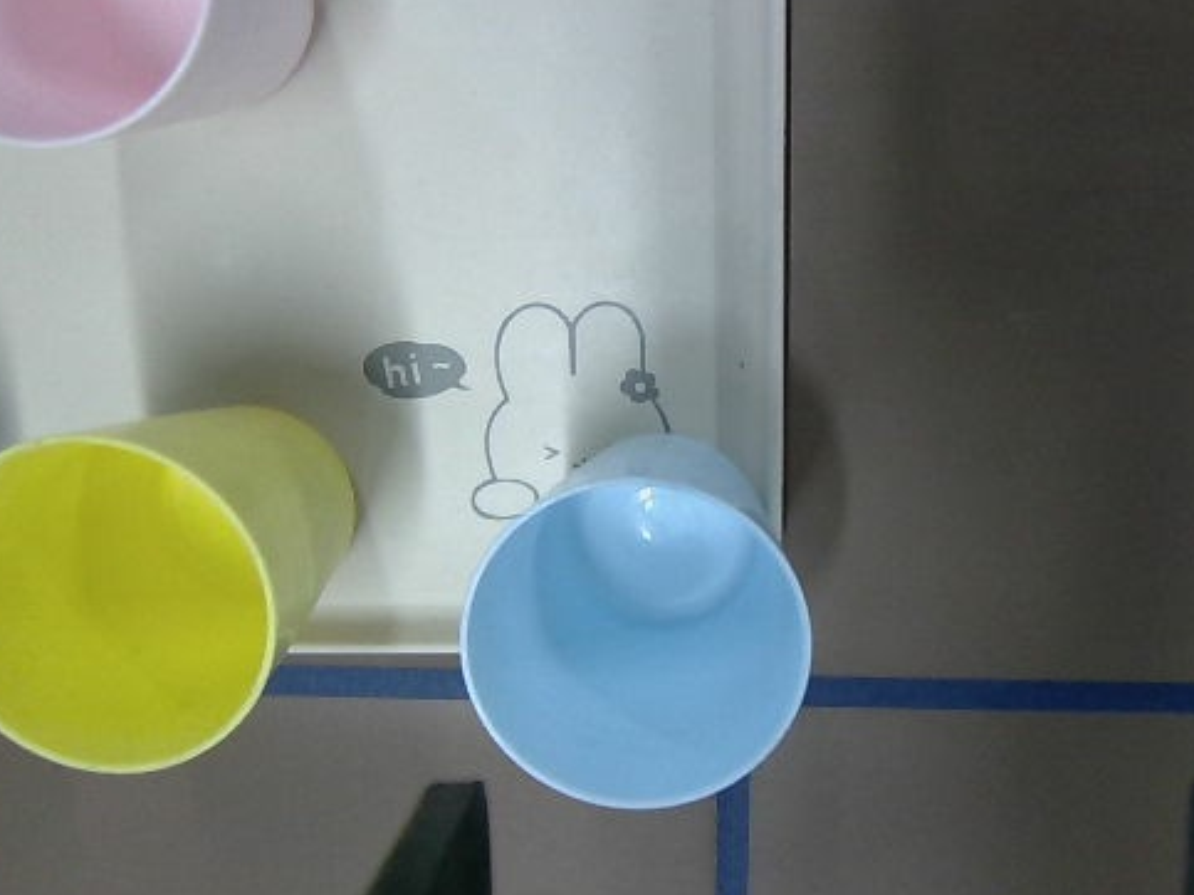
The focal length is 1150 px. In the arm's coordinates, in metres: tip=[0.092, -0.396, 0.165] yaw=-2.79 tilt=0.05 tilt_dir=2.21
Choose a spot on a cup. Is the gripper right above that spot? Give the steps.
Cup: at (147, 559)
Spot straight below the gripper: (798, 491)
Offset right in the picture ≈ -0.175 m
Offset up in the picture ≈ -0.008 m
Picture right, in the arm's axes = (cos(yaw), sin(yaw)) = (cos(-2.79), sin(-2.79)) = (-0.939, -0.344)
Picture up, in the arm's axes = (-sin(yaw), cos(yaw)) = (0.344, -0.939)
Move = offset right × picture right + offset up × picture up = -0.175 × (-0.939, -0.344) + (-0.008) × (0.344, -0.939) = (0.162, 0.068) m
New position = tip + move = (0.092, -0.396) + (0.162, 0.068) = (0.254, -0.328) m
Distance to move = √(0.162² + 0.068²) = 0.176 m
Lined up (within 0.02 m)? 0.176 ≥ 0.02, so no
